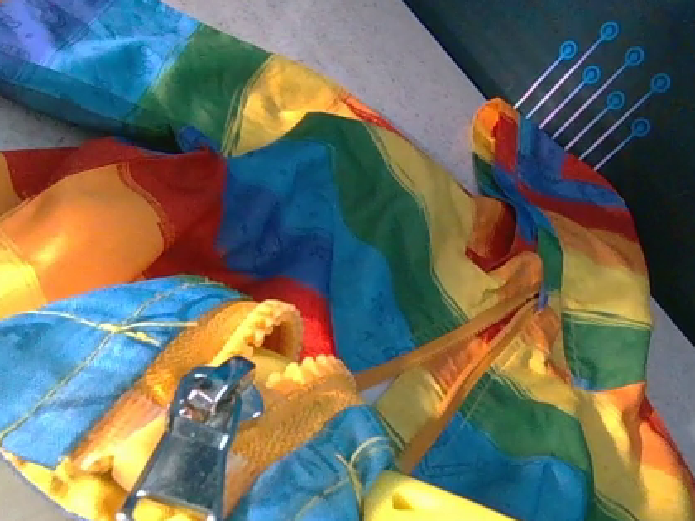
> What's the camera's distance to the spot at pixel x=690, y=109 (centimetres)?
59.0 cm
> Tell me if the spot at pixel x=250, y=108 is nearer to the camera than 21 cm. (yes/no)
no
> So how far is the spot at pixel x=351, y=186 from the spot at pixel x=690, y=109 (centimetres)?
37.5 cm
